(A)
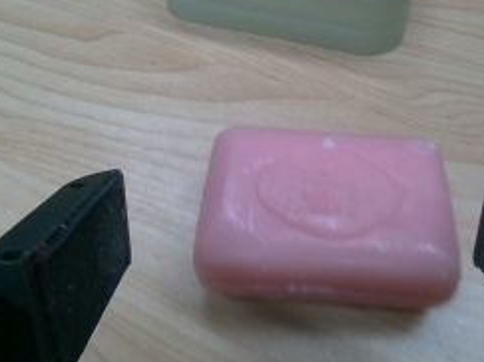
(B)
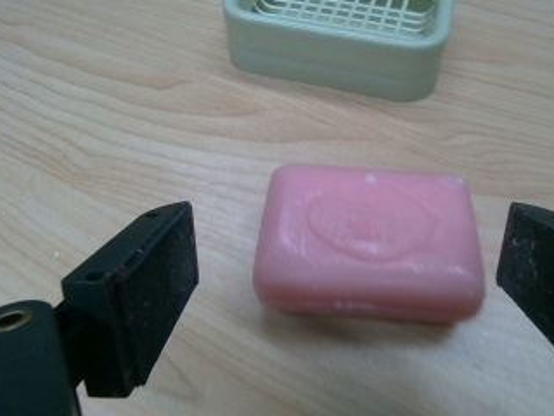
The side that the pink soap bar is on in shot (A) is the right.
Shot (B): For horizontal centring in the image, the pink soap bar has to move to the left.
